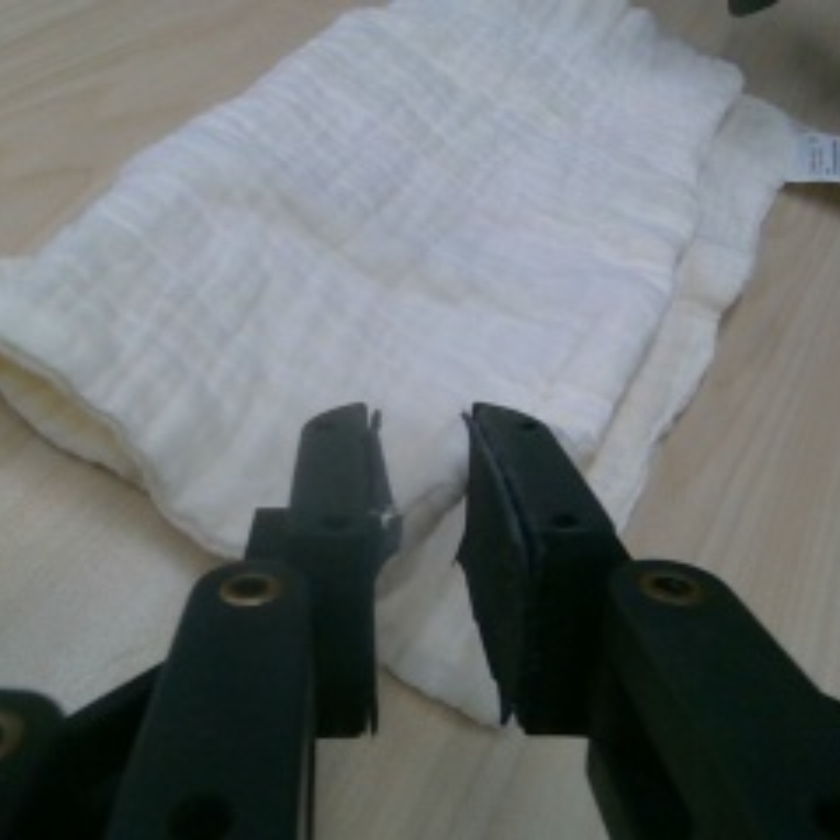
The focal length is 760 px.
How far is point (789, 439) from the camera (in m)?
0.201
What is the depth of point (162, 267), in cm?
16.7
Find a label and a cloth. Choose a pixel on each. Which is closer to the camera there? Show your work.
Label: at (838, 162), depth ≈ 27.8 cm
Cloth: at (435, 232), depth ≈ 20.0 cm
Comparison: 20.0 < 27.8
Closer: cloth
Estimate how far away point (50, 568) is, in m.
0.141
